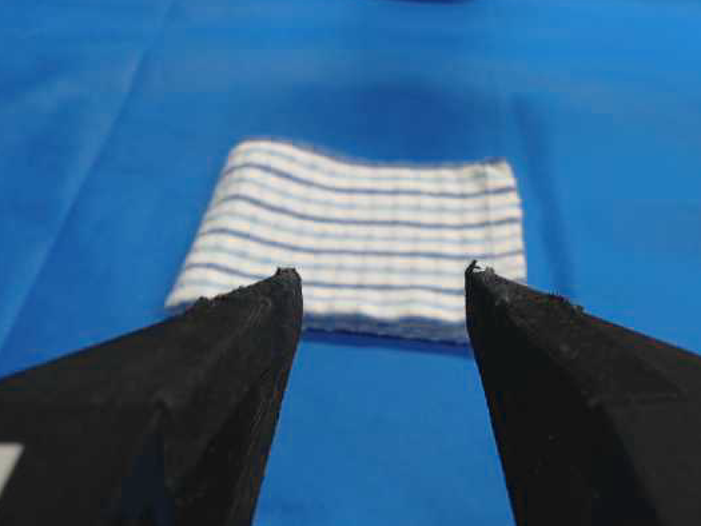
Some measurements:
how far between the surface at 686,12 and the surface at 405,467 19.2 inches.
how far between the surface at 139,103 and the surface at 478,151 9.2 inches.
how far between the surface at 391,430 and the surface at 665,325 6.1 inches.
For this image, determine the depth of the surface at 139,103. 23.2 inches.
In this picture, how far from the camera is the surface at 405,467? 15.1 inches.
Find the depth of the surface at 665,325. 17.3 inches.
Camera distance of the surface at 331,207? 19.3 inches.
